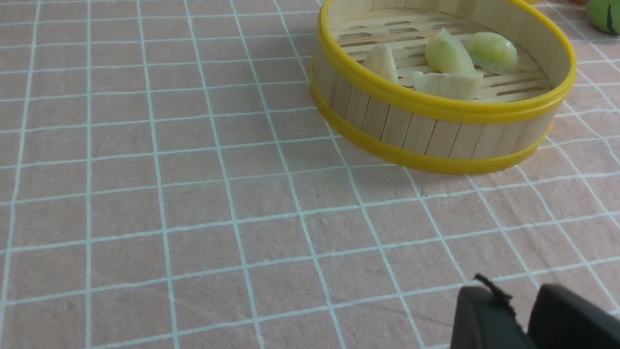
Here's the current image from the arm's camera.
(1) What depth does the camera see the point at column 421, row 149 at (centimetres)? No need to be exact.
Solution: The camera is 44 centimetres from the point at column 421, row 149.
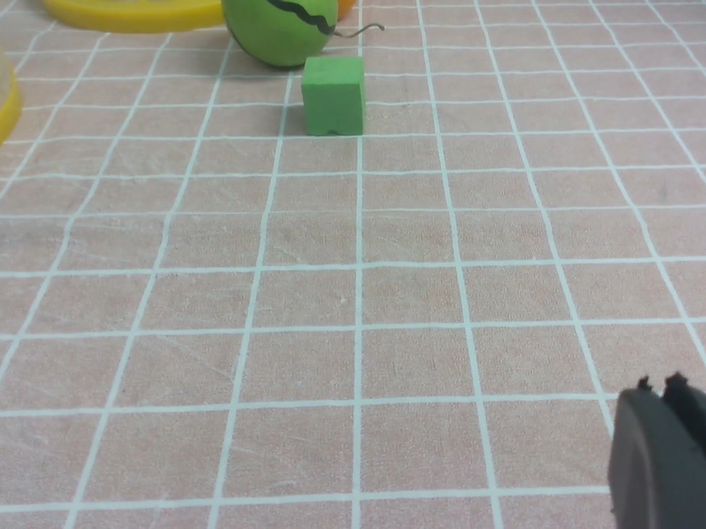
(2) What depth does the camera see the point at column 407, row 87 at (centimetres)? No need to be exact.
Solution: The camera is 45 centimetres from the point at column 407, row 87.
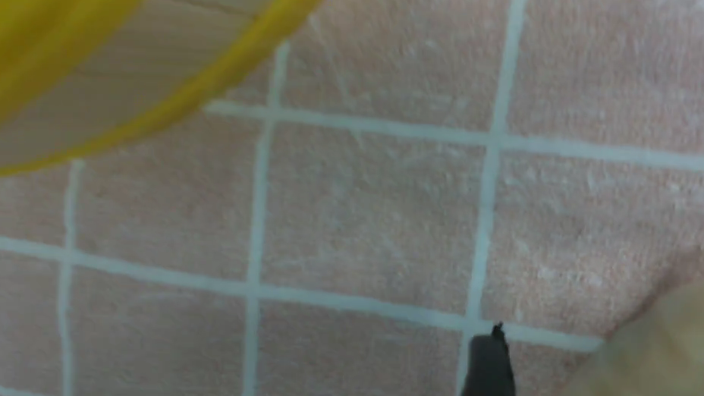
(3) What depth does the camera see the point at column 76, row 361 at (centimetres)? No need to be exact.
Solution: The camera is 17 centimetres from the point at column 76, row 361.
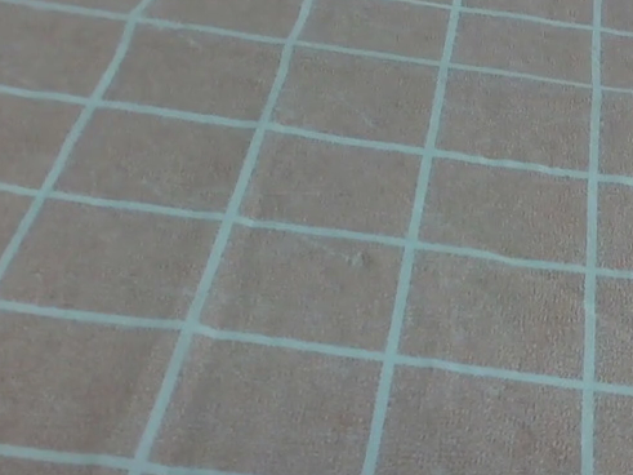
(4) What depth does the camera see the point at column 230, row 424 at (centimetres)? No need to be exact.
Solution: The camera is 26 centimetres from the point at column 230, row 424.
